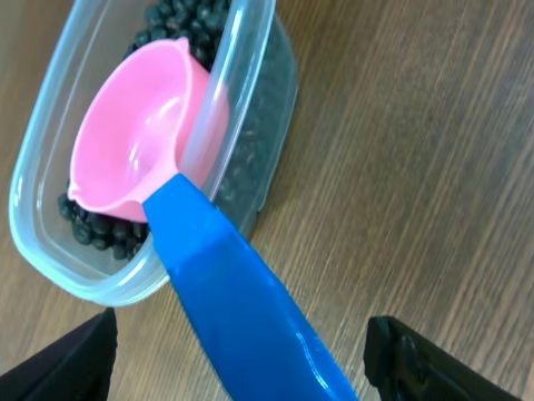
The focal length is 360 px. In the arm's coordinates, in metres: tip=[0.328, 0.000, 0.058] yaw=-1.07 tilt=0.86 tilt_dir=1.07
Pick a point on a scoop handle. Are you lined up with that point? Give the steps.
Scoop handle: pixel (227, 277)
Where the gripper would land, going straight down: (245, 332)
Error right in the image ≈ 0.004 m
Error up in the image ≈ 0.014 m
Image right, in the arm's axes = (cos(yaw), sin(yaw)) = (cos(-1.07), sin(-1.07)) = (0.480, -0.877)
Image up, in the arm's axes = (-sin(yaw), cos(yaw)) = (0.877, 0.480)
Move = error right * image right + error up * image up = 0.004 * (0.480, -0.877) + 0.014 * (0.877, 0.480) = (0.014, 0.003) m
New position = tip + move = (0.328, 0.000) + (0.014, 0.003) = (0.342, 0.003) m
Distance to move = sqrt(0.014^2 + 0.003^2) = 0.014 m
Lined up (within 0.02 m)? 0.014 < 0.02, so yes
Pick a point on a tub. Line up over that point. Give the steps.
Tub: pixel (32, 241)
Where the gripper would land, going straight down: (245, 332)
Error right in the image ≈ -0.112 m
Error up in the image ≈ 0.032 m
Image right, in the arm's axes = (cos(yaw), sin(yaw)) = (cos(-1.07), sin(-1.07)) = (0.480, -0.877)
Image up, in the arm's axes = (-sin(yaw), cos(yaw)) = (0.877, 0.480)
Move = error right * image right + error up * image up = -0.112 * (0.480, -0.877) + 0.032 * (0.877, 0.480) = (-0.026, 0.114) m
New position = tip + move = (0.328, 0.000) + (-0.026, 0.114) = (0.302, 0.114) m
Distance to move = sqrt((-0.026)^2 + 0.114^2) = 0.117 m
Lined up already (within 0.02 m)? 0.117 >= 0.02, so no
